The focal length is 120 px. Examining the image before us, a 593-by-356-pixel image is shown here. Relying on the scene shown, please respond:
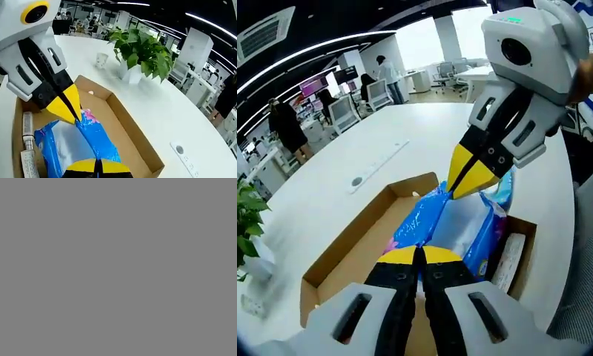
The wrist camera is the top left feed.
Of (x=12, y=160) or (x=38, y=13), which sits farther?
(x=12, y=160)

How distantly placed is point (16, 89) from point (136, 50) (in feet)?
1.76

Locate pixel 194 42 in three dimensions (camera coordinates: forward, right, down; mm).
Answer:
(4342, 3417, -2087)

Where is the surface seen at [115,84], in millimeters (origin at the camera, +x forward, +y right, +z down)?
(618, -14, -22)

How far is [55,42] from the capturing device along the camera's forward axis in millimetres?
131

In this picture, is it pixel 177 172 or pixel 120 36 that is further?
pixel 120 36

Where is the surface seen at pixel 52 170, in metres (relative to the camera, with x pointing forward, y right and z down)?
(0.096, -0.069, 0.088)

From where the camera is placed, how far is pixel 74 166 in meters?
0.08

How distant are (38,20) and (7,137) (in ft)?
0.98

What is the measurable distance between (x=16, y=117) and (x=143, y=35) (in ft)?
1.82

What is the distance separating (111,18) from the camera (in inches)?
239.89

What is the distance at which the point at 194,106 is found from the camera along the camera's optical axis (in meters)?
0.83

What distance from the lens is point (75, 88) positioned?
14.3 cm

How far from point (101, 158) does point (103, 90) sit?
30.3 centimetres

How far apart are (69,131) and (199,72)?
18.475 ft

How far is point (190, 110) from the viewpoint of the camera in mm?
721

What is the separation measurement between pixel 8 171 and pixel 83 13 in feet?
22.77

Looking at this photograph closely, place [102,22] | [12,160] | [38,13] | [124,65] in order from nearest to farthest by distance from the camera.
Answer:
[38,13] → [12,160] → [124,65] → [102,22]

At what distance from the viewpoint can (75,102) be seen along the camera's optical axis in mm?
141

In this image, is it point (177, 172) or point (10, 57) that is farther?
point (177, 172)

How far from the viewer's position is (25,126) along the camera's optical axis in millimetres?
218

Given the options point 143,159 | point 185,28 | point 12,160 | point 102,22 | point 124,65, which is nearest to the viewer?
point 12,160

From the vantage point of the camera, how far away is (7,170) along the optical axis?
0.13 m
